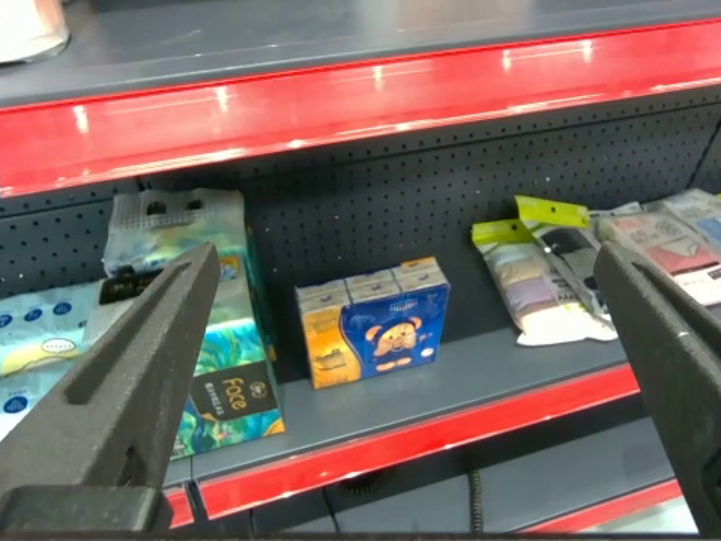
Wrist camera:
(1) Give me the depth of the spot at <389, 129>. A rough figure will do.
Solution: ~27 centimeters
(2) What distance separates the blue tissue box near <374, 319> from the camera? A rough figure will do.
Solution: ~52 centimeters
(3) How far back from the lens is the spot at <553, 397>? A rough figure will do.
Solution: ~60 centimeters
